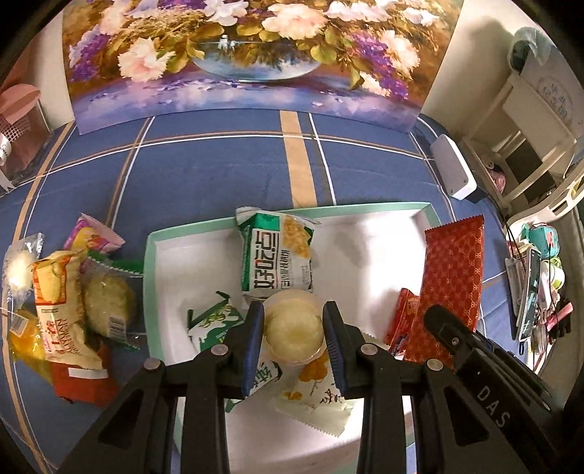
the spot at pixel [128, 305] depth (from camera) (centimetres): 13.5
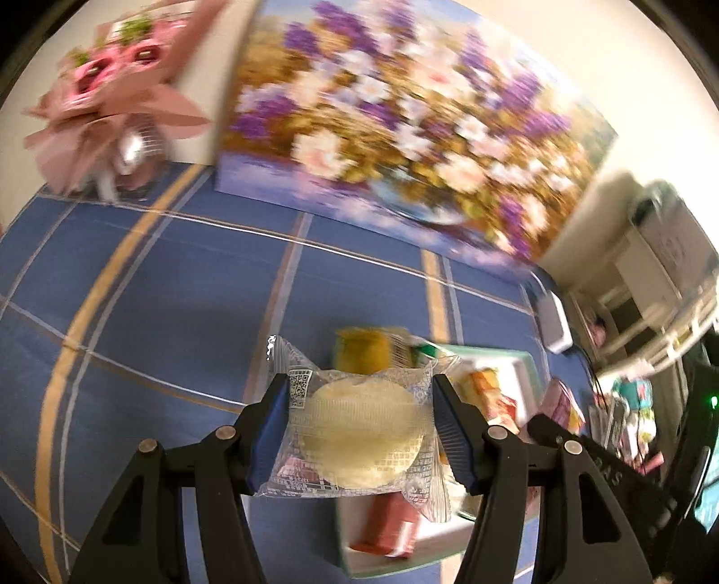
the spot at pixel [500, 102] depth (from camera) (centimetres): 26.9
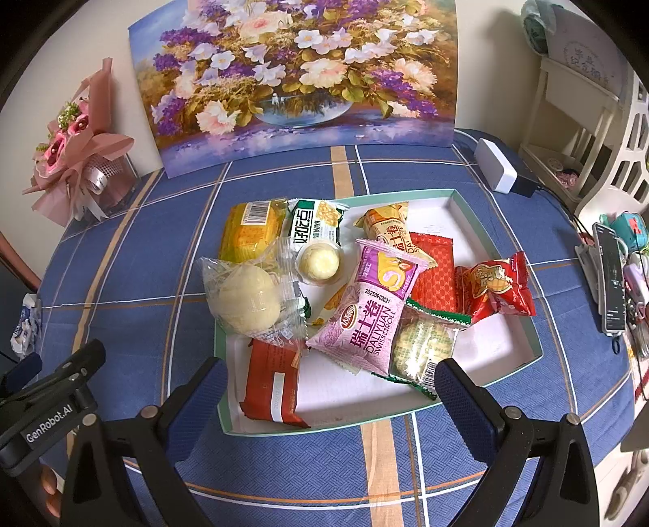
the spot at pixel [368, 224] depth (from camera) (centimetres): 24.8
